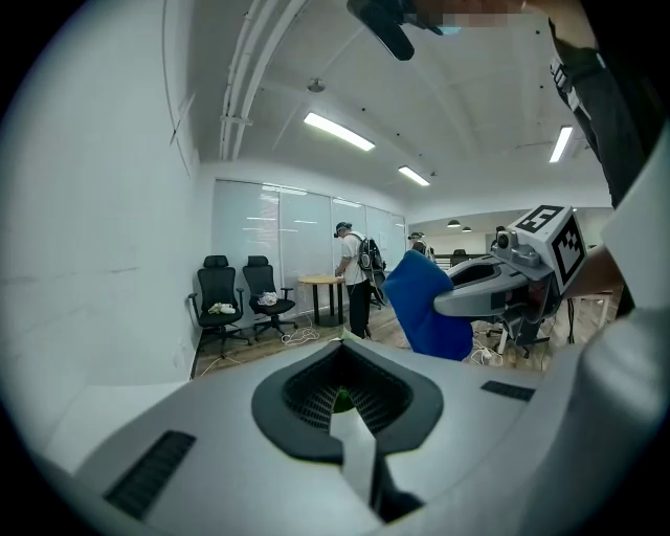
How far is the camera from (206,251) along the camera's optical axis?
185.1 cm

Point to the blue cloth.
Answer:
(424,309)

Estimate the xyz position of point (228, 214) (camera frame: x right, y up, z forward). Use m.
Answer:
(-1.641, 0.781, 2.031)

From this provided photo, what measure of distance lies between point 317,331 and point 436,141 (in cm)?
454.6

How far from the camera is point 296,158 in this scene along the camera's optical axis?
2.621 m

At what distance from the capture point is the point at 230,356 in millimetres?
1431

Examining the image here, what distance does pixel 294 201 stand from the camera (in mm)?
2688

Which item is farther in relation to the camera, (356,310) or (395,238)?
(395,238)

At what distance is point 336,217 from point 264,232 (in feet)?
5.021

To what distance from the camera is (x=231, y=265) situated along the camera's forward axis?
6.856 feet

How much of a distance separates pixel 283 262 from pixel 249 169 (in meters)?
1.667

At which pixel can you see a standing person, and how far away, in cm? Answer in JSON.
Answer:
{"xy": [351, 276], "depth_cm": 182.8}

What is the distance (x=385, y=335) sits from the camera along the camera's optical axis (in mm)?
2006

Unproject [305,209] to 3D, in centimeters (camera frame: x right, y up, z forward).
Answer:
(-61.8, 104.9, 281.8)

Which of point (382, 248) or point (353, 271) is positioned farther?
point (382, 248)

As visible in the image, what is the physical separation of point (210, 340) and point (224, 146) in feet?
8.610

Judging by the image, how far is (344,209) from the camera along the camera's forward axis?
3.393 meters

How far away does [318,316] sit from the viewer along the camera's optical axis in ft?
8.280

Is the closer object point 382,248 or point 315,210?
point 315,210
